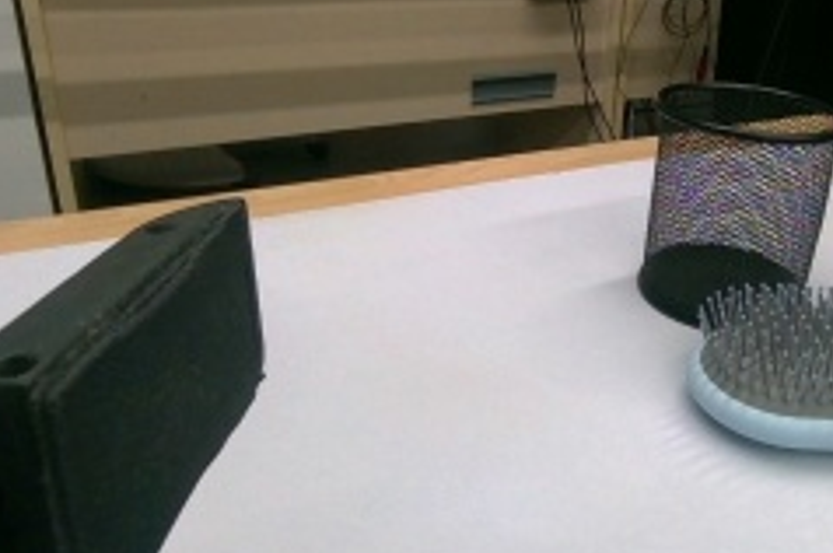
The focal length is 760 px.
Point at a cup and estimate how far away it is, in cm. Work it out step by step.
Pixel: (747, 138)
Edges: (651, 196), (825, 216)
Apparent size = sqrt((825 - 651)^2 + (216 - 196)^2) = 175 px
True size: about 7.9 cm
Depth = focal length * true size / apparent size = 760 * 7.9 / 175 = 34.3 cm
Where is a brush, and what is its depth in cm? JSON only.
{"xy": [831, 365], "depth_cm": 28.6}
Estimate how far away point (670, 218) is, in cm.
35.2
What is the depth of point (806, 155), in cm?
32.2
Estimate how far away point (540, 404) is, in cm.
29.7
